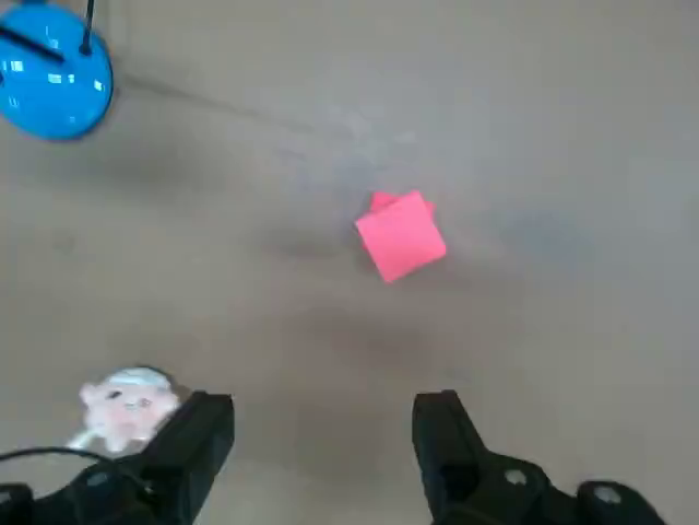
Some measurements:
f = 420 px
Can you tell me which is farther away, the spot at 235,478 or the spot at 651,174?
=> It would be the spot at 235,478.
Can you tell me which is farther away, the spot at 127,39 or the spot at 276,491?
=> It would be the spot at 276,491.
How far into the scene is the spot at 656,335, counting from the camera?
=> The depth is 0.492 m.
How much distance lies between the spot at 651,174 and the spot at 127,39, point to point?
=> 0.596 m
